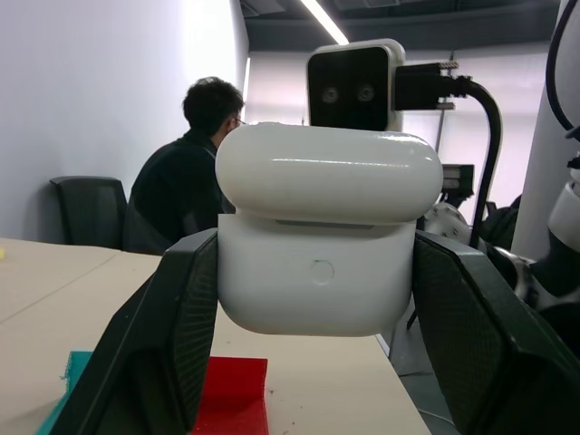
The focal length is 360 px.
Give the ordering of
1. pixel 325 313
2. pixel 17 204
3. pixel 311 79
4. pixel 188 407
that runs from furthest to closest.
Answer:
pixel 17 204 > pixel 311 79 > pixel 325 313 > pixel 188 407

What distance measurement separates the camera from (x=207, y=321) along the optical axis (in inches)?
3.17

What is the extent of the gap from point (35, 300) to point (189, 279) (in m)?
0.461

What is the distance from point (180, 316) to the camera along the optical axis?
6.4cm

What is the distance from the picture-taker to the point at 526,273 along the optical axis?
11.51 inches

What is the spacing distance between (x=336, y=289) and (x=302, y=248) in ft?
0.043

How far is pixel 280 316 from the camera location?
0.294ft

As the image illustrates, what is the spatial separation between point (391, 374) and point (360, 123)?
0.282 metres

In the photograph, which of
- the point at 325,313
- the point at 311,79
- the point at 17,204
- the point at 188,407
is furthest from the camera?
the point at 17,204

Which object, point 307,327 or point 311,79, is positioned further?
point 311,79

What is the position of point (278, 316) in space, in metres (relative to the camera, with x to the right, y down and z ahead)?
(-0.003, 0.024, 0.090)

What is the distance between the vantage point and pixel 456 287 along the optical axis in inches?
2.84

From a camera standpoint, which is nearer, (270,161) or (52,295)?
(270,161)

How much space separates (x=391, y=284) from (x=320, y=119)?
0.352 feet

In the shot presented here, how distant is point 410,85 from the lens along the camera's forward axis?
16.1 cm

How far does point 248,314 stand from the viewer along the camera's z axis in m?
0.090

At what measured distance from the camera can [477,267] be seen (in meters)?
0.072

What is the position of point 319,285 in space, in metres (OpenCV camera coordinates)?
(0.008, 0.016, 0.088)

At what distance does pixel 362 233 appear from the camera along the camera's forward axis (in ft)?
0.289

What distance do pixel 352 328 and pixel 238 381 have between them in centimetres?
22.3

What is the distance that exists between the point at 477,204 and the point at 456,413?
16.8cm

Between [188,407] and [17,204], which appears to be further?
[17,204]

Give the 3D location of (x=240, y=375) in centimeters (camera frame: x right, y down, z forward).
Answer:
(-3.8, 12.3, 28.0)
